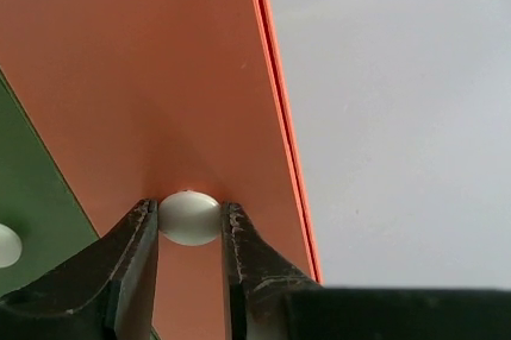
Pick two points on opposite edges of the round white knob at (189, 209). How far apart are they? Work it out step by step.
True span ≈ 1.8 cm
Endpoints: (189, 191), (189, 245)
Apparent span = 245 − 191 = 54 px
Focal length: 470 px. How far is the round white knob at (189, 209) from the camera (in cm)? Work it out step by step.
Distance = focal length × true span / apparent span = 470 × 1.8 / 54 = 15.7 cm
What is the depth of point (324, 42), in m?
0.508
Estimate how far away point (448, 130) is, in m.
0.525
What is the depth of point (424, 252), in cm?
58.0
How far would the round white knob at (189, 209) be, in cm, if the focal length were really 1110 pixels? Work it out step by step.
Distance = focal length × true span / apparent span = 1110 × 1.8 / 54 = 37.0 cm
